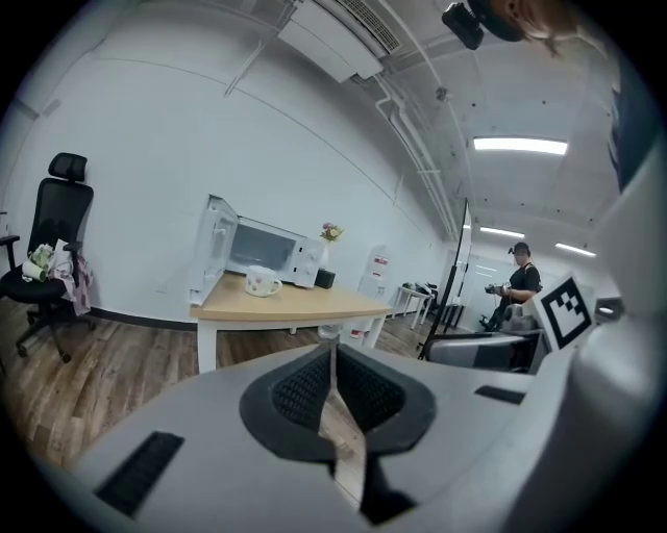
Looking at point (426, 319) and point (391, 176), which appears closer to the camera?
point (391, 176)

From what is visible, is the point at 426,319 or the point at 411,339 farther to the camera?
the point at 426,319

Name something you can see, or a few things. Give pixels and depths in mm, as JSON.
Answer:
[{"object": "cup", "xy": [261, 280], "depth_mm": 494}]

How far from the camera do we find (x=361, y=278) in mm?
2405

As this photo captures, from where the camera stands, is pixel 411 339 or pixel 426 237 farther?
pixel 426 237

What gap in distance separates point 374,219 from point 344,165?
92.7 centimetres

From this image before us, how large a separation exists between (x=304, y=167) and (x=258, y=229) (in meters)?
1.157

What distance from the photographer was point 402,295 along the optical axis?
136.18 inches

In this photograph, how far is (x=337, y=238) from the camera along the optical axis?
3.313ft

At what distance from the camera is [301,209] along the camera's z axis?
60.41 inches

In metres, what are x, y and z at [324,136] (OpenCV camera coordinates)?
(-0.093, -1.466, 1.486)

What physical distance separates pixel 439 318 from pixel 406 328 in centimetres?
222.3

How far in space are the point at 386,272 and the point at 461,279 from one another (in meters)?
1.054

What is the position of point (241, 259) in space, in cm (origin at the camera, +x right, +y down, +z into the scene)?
(-42.9, -2.9, 67.7)

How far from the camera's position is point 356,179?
1.926 metres

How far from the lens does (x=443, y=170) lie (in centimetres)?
281.3

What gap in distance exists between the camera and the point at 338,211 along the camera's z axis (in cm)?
184.4

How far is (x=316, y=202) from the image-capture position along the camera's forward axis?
1.624 meters
